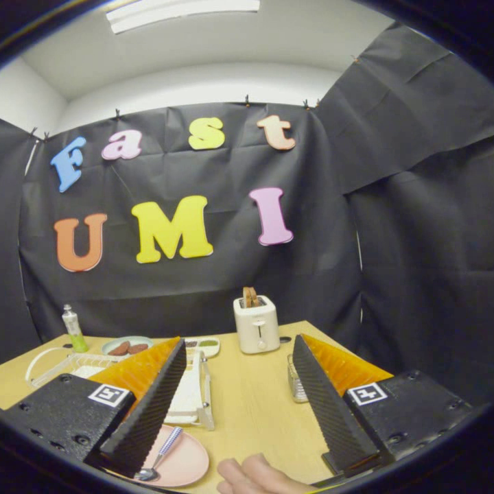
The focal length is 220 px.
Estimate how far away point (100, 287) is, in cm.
86.5
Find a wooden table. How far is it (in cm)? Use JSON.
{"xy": [249, 412], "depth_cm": 31.5}
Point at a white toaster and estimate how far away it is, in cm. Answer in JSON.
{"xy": [256, 324], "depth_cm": 60.5}
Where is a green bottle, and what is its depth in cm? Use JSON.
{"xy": [75, 331], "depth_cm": 59.4}
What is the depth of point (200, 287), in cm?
93.3
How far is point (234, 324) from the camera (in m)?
0.937
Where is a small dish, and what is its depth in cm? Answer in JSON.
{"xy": [204, 344], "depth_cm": 67.4}
